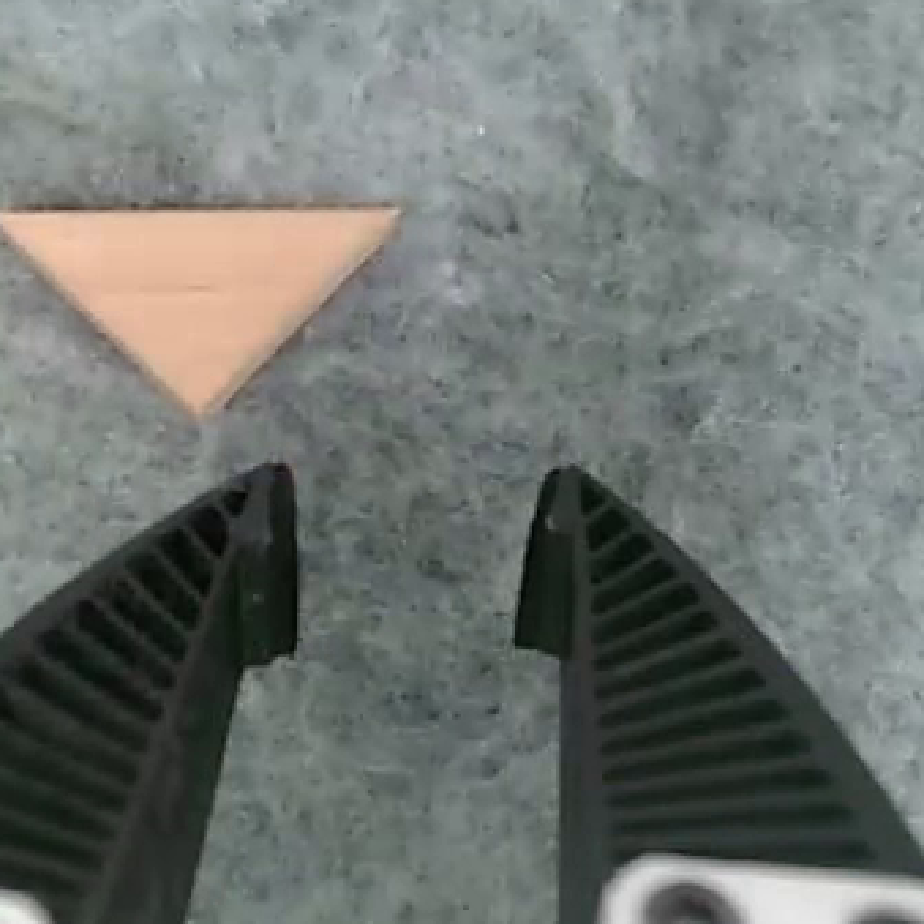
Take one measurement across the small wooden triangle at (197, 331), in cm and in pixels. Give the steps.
Real size ~ 2.5 cm
Edges: (196, 207), (198, 414)
Apparent size = sqrt((198 - 196)**2 + (414 - 207)**2) = 207 px
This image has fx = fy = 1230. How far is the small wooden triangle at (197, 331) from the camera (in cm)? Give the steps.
Depth = focal length * real size / apparent size = 1230 * 2.5 / 207 = 14.9 cm
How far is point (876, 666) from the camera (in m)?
0.158
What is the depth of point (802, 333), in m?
0.165
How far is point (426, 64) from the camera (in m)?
0.163
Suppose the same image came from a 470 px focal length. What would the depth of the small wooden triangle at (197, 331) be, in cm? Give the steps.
Depth = focal length * real size / apparent size = 470 * 2.5 / 207 = 5.7 cm
